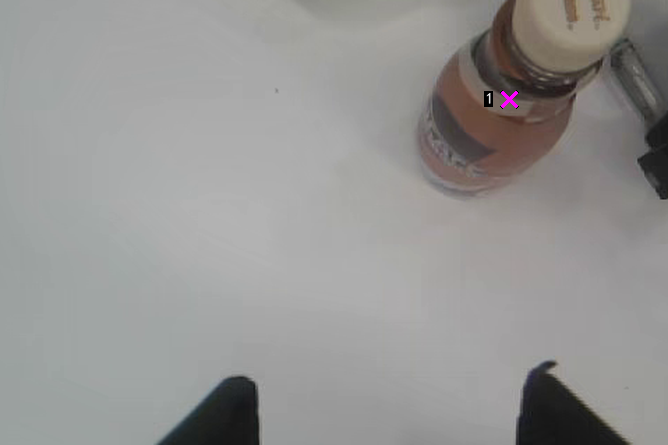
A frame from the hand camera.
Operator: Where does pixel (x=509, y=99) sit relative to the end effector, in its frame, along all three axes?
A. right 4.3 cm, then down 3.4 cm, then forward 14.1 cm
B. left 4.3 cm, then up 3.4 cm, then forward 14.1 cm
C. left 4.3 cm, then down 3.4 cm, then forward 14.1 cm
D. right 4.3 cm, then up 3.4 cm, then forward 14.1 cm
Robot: D.
